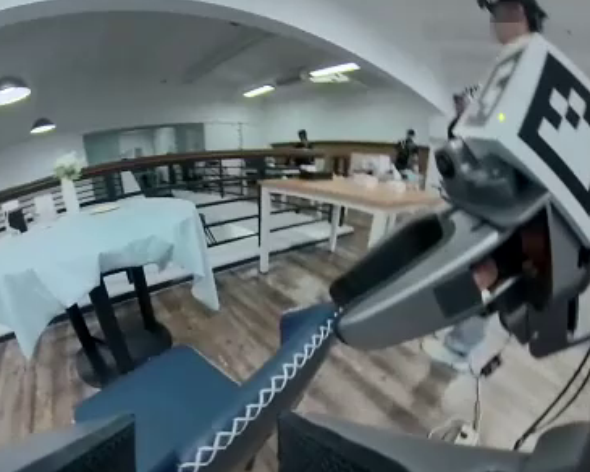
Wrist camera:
what is distance of pixel [285, 288] to the camera
Answer in centimetres. Answer in JSON.
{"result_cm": 185.8}
Between pixel [320, 388] and pixel [228, 322], what's closest to the camera? Answer in JSON.
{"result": "pixel [320, 388]"}
Pixel [10, 277] or pixel [41, 139], farther from camera? Answer in JSON.
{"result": "pixel [41, 139]"}
the camera and pixel [7, 199] less than 60 centimeters apart? Answer in JSON.
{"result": false}
how far between pixel [320, 388] and pixel [41, 139]
Answer in centimetres. Answer in JSON.
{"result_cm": 667.6}
